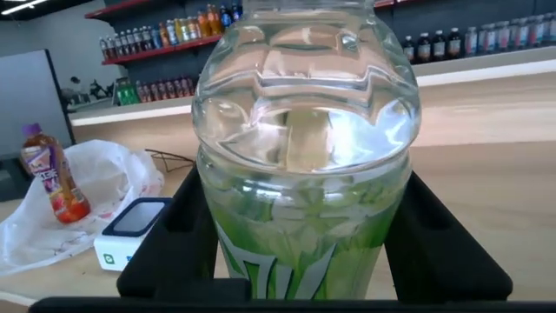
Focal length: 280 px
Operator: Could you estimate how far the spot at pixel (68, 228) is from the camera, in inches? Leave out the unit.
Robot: 23
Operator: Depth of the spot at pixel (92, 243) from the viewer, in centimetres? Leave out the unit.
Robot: 50
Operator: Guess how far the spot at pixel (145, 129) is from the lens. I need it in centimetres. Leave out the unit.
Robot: 89
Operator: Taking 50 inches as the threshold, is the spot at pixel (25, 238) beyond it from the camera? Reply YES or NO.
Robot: NO
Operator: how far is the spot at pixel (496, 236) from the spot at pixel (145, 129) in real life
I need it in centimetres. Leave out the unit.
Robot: 90
